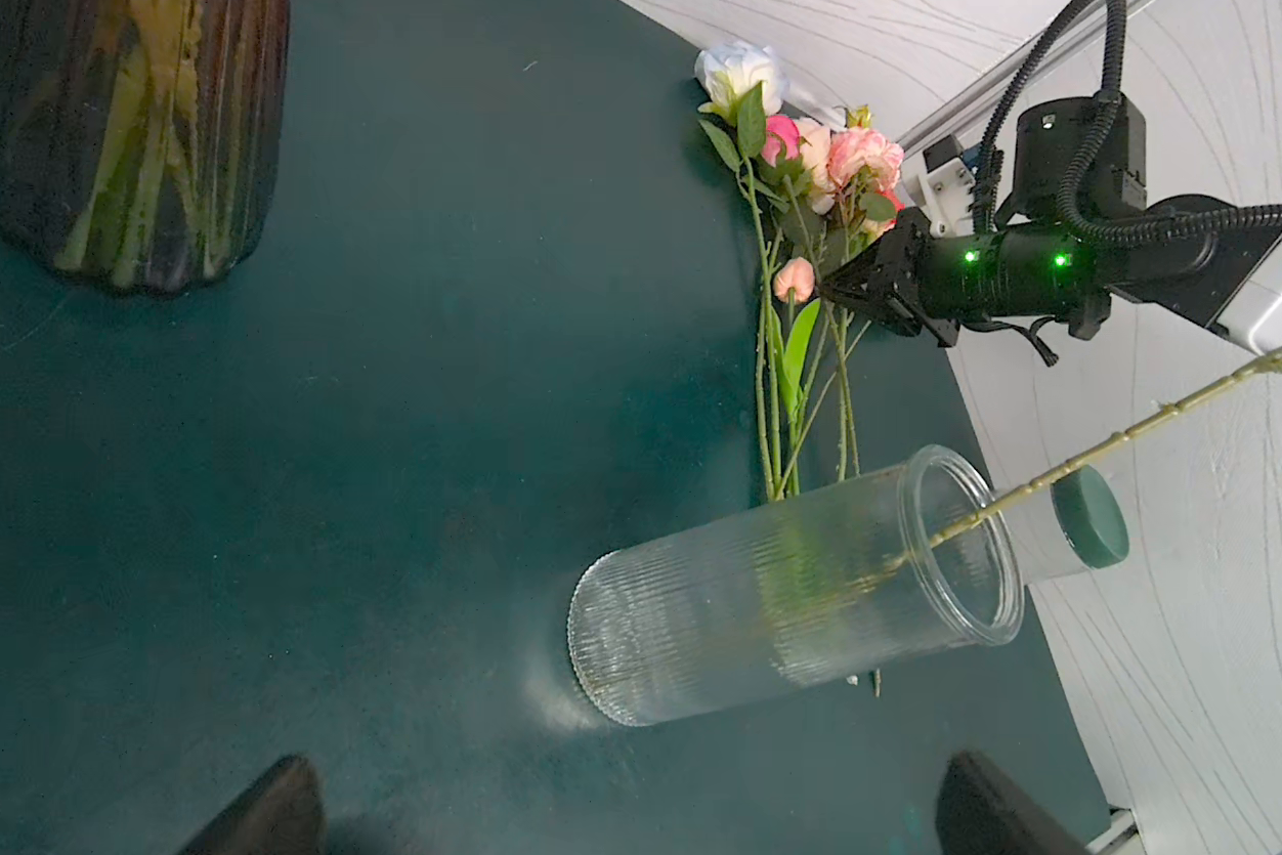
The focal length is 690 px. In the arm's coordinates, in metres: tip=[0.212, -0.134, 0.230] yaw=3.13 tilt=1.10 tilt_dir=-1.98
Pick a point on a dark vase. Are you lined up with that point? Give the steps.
Dark vase: at (133, 51)
Where the gripper would land if lowered vertically: (259, 808)
Offset right in the picture: about -0.104 m
Offset up in the picture: about 0.191 m
Picture right, in the arm's axes = (cos(yaw), sin(yaw)) = (cos(3.13), sin(3.13)) = (-1.000, 0.012)
Picture up, in the arm's axes = (-sin(yaw), cos(yaw)) = (-0.012, -1.000)
Move = offset right * picture right + offset up * picture up = -0.104 * (-1.000, 0.012) + 0.191 * (-0.012, -1.000) = (0.102, -0.192) m
Goal = tip + move = (0.212, -0.134) + (0.102, -0.192) = (0.314, -0.326) m
Length of the move = sqrt(0.102^2 + (-0.192)^2) = 0.217 m
Lined up (within 0.02 m)? 0.217 >= 0.02, so no
